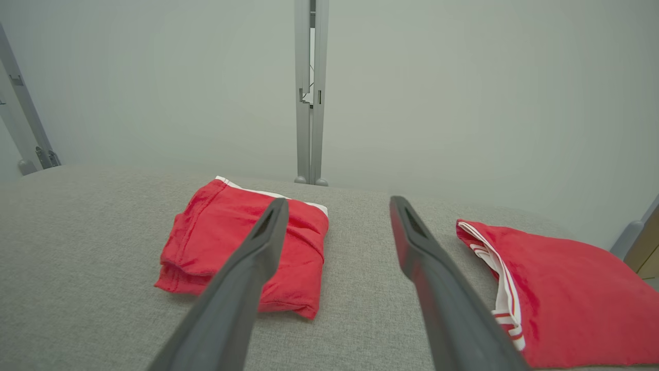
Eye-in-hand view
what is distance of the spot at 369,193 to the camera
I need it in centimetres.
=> 46.8
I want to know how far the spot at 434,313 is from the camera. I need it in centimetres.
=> 6.6
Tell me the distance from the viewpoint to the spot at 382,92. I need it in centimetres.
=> 65.7
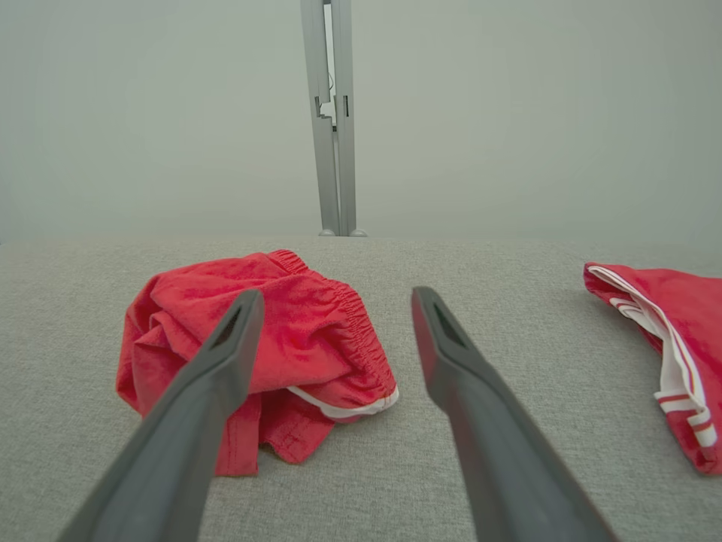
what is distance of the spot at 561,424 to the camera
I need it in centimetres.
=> 24.0
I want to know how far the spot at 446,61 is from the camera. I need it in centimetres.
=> 61.5
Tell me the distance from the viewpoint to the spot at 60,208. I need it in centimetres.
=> 85.6
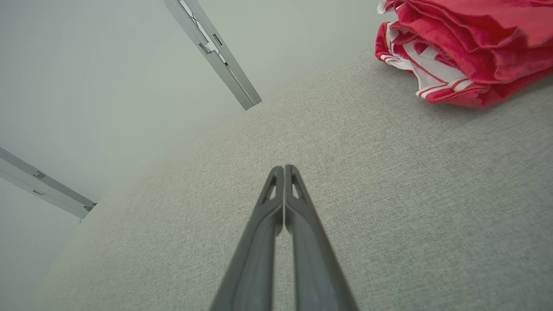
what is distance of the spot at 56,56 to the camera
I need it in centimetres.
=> 63.8
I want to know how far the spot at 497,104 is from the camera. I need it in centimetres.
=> 18.2
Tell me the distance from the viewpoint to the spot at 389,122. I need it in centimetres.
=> 22.9
